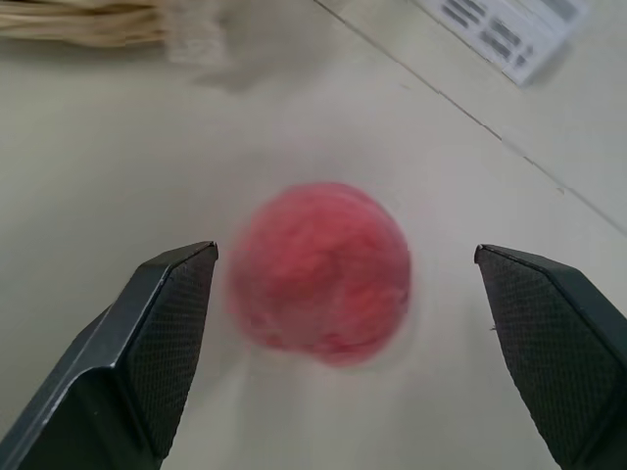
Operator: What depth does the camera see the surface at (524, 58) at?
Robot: 228 millimetres.
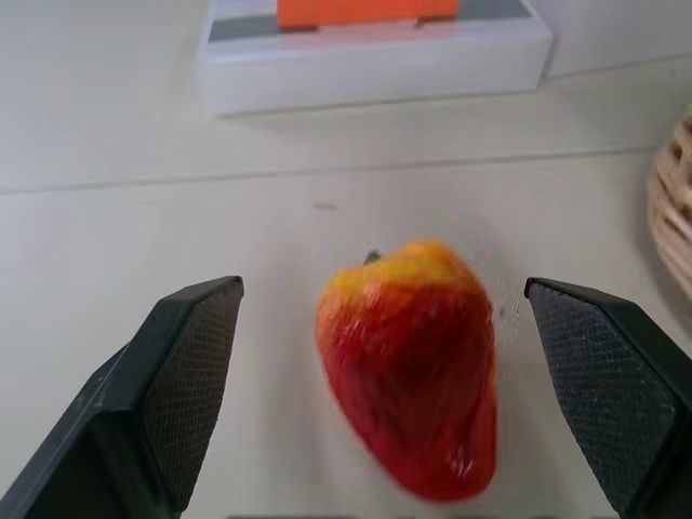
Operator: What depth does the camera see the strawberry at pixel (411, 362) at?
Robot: 97 millimetres.
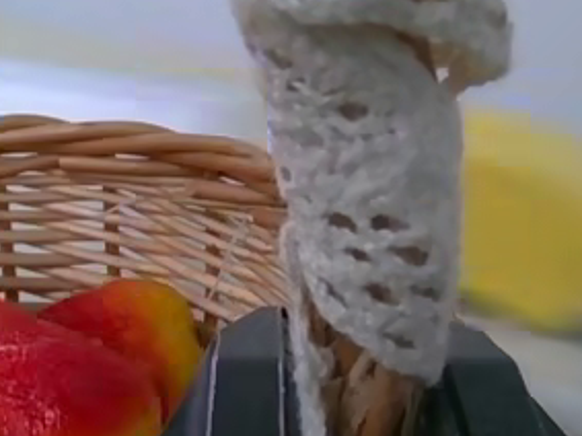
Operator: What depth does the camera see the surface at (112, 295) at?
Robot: 223 millimetres.
